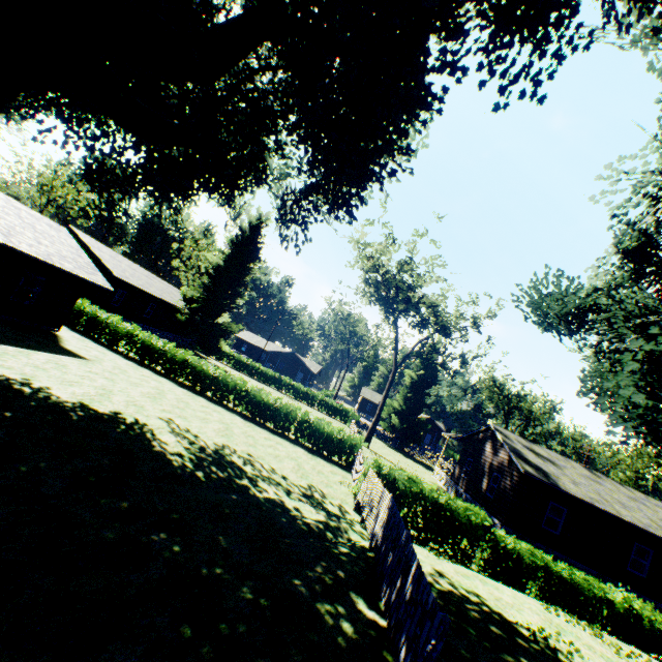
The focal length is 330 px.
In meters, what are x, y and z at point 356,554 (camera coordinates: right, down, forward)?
(0.59, 5.21, 7.70)

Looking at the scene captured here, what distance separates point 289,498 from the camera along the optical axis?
1166 centimetres

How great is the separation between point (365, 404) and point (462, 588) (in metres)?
71.0

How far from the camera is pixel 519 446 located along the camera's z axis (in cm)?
2292

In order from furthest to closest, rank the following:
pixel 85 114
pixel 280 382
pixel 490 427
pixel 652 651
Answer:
pixel 280 382
pixel 490 427
pixel 85 114
pixel 652 651

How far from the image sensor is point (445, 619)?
405cm

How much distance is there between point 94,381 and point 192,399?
5549mm

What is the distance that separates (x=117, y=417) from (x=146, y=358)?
11670 mm

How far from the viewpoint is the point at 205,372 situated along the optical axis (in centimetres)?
2175

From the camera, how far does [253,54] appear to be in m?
14.9

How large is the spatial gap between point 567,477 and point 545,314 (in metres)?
10.3

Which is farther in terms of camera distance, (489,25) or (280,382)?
(280,382)

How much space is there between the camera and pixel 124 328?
22531 millimetres

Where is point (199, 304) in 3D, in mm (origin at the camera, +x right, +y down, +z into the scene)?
(-15053, -3011, 37781)

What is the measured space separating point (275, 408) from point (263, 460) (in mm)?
7004

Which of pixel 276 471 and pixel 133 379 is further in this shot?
pixel 133 379

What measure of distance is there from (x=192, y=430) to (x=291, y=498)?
5.12 m

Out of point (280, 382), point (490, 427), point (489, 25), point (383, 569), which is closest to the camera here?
point (383, 569)

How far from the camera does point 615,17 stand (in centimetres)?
556

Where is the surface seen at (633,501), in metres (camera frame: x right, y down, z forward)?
(19.87, 11.17, 21.73)

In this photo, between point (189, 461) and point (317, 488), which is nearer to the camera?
point (189, 461)

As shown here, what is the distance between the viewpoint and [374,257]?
34500 millimetres

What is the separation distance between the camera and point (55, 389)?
37.3 feet
